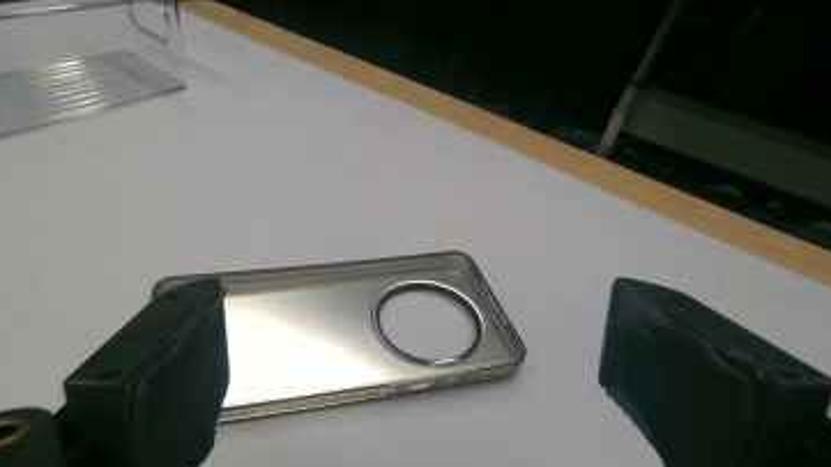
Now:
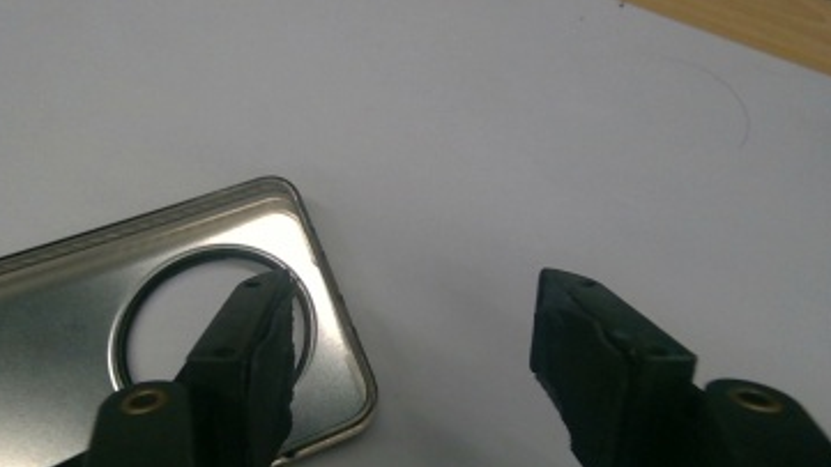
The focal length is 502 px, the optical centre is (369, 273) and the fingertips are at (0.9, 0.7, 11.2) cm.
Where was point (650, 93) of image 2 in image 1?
[660, 251]
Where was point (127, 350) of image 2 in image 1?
[380, 322]
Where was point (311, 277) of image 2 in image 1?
[477, 303]
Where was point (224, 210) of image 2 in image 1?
[428, 264]
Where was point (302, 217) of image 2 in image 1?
[474, 273]
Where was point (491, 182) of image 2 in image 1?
[573, 278]
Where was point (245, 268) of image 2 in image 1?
[439, 294]
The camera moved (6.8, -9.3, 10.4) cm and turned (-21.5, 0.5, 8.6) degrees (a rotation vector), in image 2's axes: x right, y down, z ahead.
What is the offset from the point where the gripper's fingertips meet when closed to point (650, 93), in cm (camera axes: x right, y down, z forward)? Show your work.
In image 1: (660, 251)
Lens distortion: small
Without the rotation = (660, 251) rotated by (21.5, -0.5, -8.6) degrees = (664, 0)
Disparity in y = 0 - 93 = -93 px
Pixels from centre = 0 - 273 = -273 px
Depth = (focal length × move down - pixels from centre × move ahead) / disparity = (502 × (-9.3) - (-273) × 10.4) / (-93) = (-4668.6 - (-2839.2)) / (-93) = -1829.4 / (-93) = 19.7 cm
Right of the camera ≈ 11.1 cm
Down from the camera ≈ -7.2 cm
From the fingertips = (right, down, depth) - fingertips = (11.1, -7.2, 19.7) - (0.9, 0.7, 11.2) = (10.2, -7.9, 8.5) cm
If I closed now, would that point be between the fingertips? no
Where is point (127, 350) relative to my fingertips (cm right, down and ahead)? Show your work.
In image 1: (380, 322)
Lens distortion: small
Without the rotation = (380, 322) rotated by (21.5, -0.5, -8.6) degrees = (369, 129)
Disparity in x = 369 - 127 = 242 px
Pixels from centre = 369 - 369 = 0 px
Depth = (focal length × move right - pixels from centre × move ahead) / disparity = (502 × 6.8 - 0 × 10.4) / 242 = (3413.6 - 0) / 242 = 3413.6 / 242 = 14.1 cm
Right of the camera = (x - centre x) × depth / focal length = (127 - 369) × 14.1 / 502 = -6.8 cm
Down from the camera = (y - centre y) × depth / focal length = (350 - 273) × 14.1 / 502 = 2.2 cm
From the fingertips = (right, down, depth) - fingertips = (-6.8, 2.2, 14.1) - (0.9, 0.7, 11.2) = (-7.7, 1.5, 2.9) cm
If I closed now, would that point be between the fingertips? no
